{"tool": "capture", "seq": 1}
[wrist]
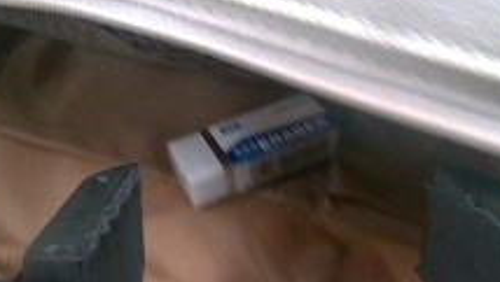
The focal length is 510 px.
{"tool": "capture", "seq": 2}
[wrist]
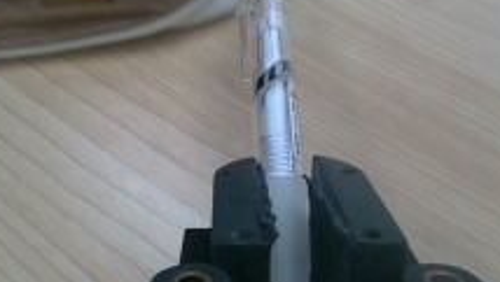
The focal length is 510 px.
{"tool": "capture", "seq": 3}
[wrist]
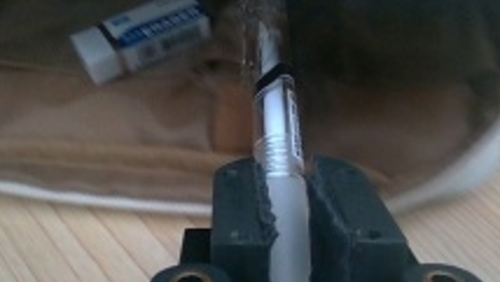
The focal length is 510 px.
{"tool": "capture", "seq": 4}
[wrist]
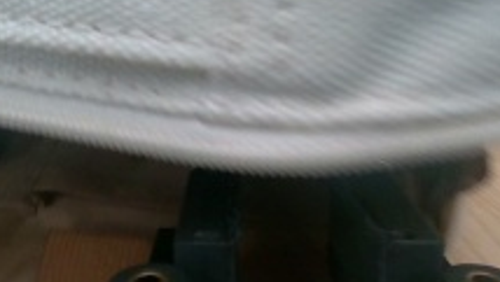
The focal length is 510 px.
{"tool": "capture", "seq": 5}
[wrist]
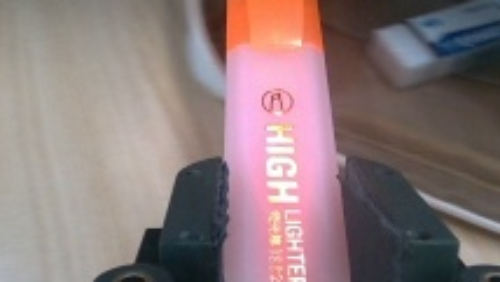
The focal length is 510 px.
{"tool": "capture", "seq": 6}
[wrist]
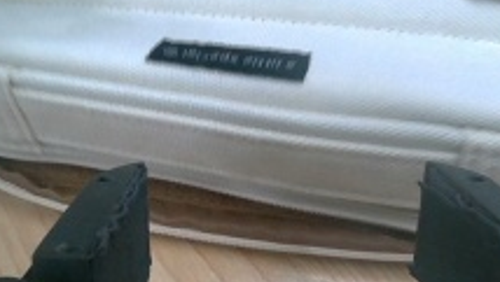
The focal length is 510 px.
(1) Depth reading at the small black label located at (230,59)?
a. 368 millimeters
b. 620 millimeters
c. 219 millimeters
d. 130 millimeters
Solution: d
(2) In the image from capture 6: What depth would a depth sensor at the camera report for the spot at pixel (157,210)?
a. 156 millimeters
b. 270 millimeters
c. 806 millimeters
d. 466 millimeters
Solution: a
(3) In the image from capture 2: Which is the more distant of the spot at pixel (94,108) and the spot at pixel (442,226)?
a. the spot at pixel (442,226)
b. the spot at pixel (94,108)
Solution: b
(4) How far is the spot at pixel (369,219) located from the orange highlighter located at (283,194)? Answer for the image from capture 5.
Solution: 18 millimeters
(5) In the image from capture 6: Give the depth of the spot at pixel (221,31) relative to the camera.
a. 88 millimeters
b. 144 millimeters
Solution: b
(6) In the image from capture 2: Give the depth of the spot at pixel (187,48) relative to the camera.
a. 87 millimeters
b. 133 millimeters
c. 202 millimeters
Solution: c
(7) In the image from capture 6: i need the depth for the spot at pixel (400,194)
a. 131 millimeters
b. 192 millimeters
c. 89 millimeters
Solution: a
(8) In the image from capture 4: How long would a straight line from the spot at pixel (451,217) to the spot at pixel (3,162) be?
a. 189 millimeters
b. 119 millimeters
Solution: b
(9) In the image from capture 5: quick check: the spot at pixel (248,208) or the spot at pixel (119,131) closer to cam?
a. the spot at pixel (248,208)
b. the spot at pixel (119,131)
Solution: a
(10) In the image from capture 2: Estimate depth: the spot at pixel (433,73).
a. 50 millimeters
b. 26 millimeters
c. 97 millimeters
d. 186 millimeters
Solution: d
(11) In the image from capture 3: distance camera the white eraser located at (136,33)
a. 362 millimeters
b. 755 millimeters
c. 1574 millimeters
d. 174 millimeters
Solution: d
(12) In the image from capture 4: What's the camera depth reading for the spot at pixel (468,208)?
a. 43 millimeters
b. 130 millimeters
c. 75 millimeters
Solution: b
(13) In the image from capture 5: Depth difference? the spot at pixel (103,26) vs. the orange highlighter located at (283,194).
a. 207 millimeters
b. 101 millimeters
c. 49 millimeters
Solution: b
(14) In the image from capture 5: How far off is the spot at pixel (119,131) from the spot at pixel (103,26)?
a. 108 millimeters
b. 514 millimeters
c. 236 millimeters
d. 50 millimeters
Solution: d
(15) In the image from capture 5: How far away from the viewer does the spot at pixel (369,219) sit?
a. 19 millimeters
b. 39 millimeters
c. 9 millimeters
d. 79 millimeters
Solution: d
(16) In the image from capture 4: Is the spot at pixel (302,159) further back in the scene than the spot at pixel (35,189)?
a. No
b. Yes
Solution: a
